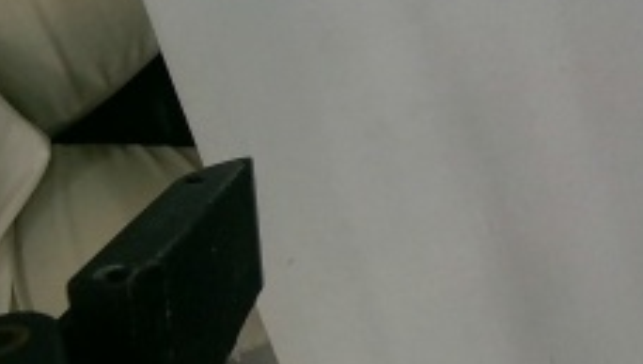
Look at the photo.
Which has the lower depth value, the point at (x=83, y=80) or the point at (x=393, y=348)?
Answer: the point at (x=393, y=348)
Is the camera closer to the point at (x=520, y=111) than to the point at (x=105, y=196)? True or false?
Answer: true
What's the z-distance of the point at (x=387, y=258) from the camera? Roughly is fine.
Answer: 238 mm
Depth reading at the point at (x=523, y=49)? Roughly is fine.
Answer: 218 mm
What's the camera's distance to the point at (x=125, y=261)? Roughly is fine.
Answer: 74 mm
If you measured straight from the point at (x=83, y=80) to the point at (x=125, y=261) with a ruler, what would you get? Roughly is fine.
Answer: 396 mm
